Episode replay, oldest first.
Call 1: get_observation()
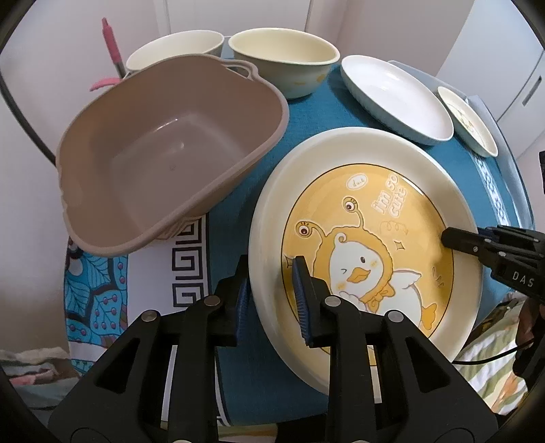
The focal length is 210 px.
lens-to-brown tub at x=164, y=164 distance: 17.4cm
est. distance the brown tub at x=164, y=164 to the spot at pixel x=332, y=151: 15.0cm
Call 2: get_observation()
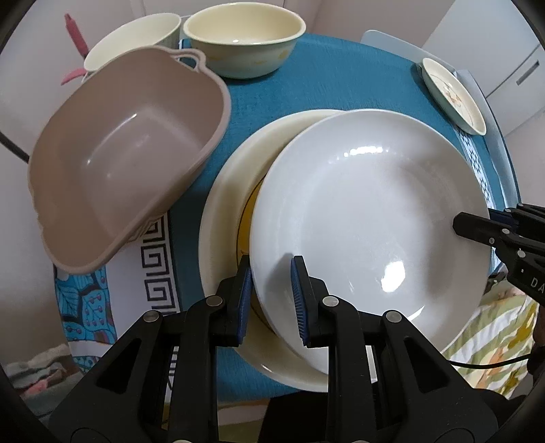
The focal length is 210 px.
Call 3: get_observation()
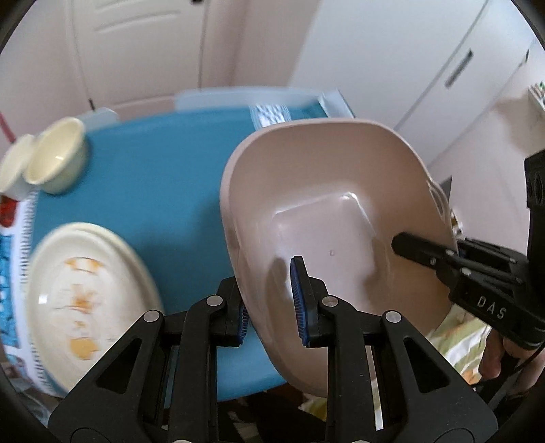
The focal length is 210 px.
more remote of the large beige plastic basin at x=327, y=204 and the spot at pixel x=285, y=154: the large beige plastic basin at x=327, y=204
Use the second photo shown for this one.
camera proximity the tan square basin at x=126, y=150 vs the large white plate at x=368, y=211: the large white plate
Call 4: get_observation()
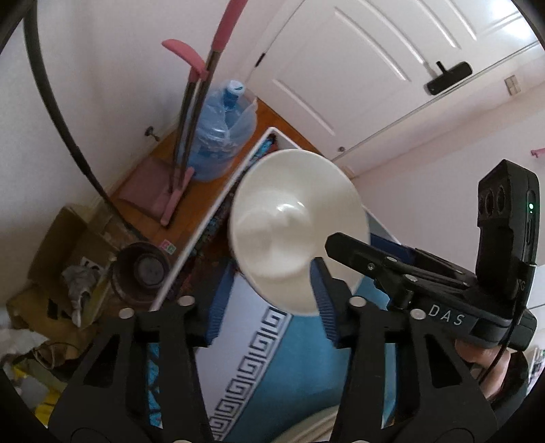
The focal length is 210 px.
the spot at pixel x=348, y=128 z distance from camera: 100.8cm
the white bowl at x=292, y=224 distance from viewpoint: 18.4cm
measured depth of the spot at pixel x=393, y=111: 79.6cm
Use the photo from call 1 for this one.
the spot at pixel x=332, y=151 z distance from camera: 15.2cm
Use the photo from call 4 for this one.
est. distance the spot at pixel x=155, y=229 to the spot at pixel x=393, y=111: 120.7cm
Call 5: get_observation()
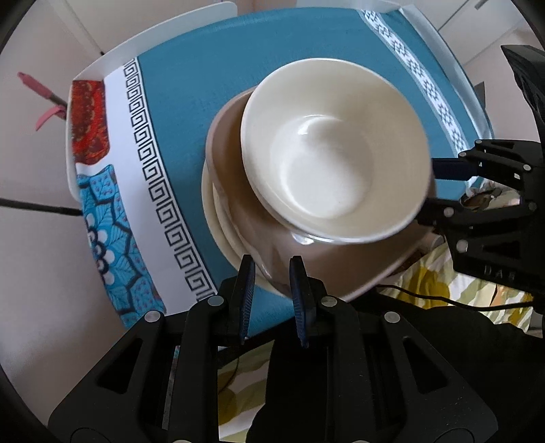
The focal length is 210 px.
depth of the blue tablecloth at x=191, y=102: 21.0cm
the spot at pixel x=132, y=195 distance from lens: 20.1cm
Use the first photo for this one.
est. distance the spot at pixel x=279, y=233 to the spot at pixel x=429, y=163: 15.5cm
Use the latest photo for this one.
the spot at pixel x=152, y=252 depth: 19.9cm
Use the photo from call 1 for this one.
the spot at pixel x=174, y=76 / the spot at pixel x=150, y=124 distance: 5.5cm
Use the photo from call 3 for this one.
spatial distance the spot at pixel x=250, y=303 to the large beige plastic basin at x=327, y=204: 12.2cm
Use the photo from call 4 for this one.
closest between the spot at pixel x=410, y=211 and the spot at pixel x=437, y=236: the spot at pixel x=437, y=236
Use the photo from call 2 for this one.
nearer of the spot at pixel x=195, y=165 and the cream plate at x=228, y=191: the spot at pixel x=195, y=165
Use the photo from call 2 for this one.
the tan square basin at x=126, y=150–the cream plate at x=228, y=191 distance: 13.5cm
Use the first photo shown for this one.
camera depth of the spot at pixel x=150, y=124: 17.2cm
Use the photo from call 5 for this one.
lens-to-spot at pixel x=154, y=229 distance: 20.2cm
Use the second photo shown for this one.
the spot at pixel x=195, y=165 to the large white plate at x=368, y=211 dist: 12.4cm
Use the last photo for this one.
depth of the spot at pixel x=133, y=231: 19.8cm
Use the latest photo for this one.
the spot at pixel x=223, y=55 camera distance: 21.5cm
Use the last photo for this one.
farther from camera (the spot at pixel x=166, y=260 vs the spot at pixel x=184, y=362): the spot at pixel x=166, y=260
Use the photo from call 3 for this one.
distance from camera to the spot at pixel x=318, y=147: 13.9cm
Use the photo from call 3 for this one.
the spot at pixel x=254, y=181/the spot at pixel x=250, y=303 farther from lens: the spot at pixel x=254, y=181
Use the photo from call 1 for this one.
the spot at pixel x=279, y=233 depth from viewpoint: 13.3cm
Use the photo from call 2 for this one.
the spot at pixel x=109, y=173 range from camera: 16.3cm
